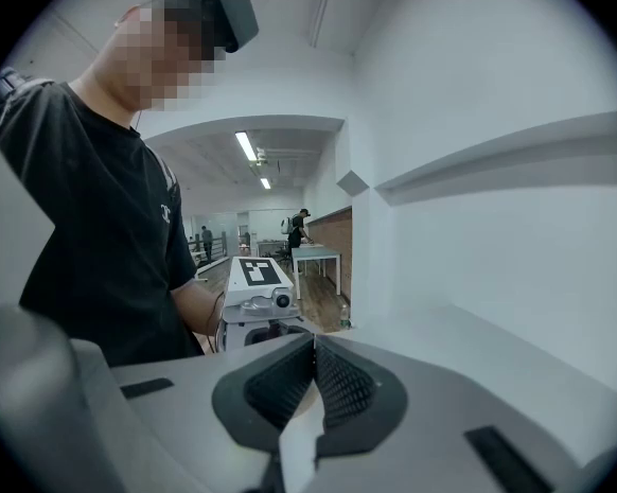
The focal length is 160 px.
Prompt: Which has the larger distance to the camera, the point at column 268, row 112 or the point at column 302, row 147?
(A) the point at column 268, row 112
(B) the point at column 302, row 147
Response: B

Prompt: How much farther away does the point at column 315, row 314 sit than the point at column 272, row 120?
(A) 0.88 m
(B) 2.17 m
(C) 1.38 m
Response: A

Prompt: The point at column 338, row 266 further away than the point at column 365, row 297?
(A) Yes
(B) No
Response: A

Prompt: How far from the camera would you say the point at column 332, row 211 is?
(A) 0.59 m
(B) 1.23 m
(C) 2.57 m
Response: C

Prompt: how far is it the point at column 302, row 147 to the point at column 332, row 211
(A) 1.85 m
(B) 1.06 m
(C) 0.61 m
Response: A

